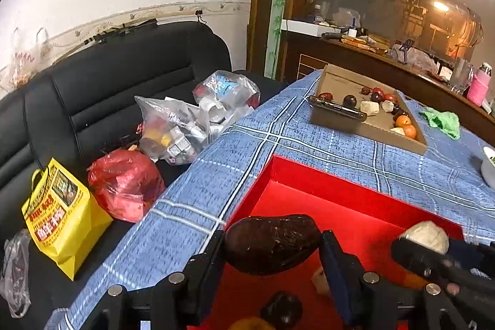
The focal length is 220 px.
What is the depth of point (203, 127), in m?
0.69
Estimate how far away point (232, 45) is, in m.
1.26
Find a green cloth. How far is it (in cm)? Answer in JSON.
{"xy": [444, 121], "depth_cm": 43.6}
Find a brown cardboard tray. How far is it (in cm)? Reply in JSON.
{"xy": [342, 82], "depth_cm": 51.8}
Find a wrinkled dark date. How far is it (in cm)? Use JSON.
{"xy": [261, 245], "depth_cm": 9.7}
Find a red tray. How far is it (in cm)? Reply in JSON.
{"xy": [366, 220], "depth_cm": 20.7}
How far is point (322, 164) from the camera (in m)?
0.27
